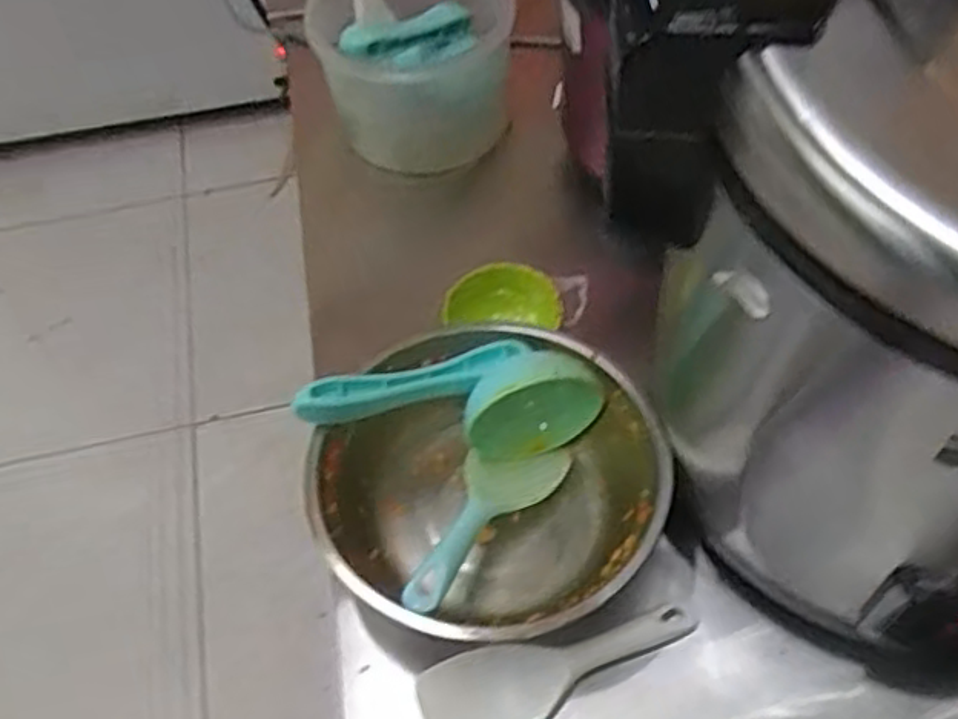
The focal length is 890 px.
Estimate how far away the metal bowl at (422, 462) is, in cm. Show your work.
Opposite edges: (302, 484), (673, 484)
True span ≈ 25.6 cm
Span in the image = 673 − 302 = 371 px
Distance = focal length × true span / span in the image = 890 × 25.6 / 371 = 61.4 cm
